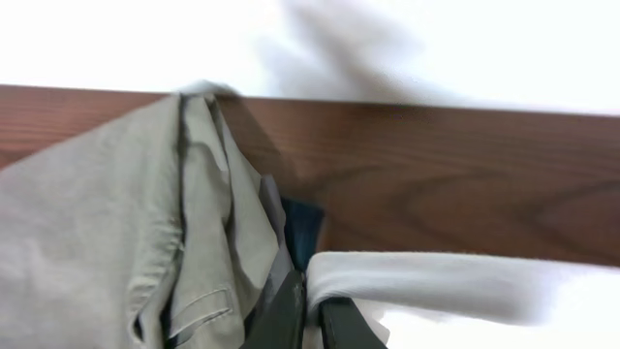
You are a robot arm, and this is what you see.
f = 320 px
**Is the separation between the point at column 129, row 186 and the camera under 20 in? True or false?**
True

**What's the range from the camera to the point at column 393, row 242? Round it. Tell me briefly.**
The point at column 393, row 242 lies at roughly 28 cm from the camera.

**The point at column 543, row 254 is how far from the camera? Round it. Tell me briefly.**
The distance from the camera to the point at column 543, row 254 is 27 cm.

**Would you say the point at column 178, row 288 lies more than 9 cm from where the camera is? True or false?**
True

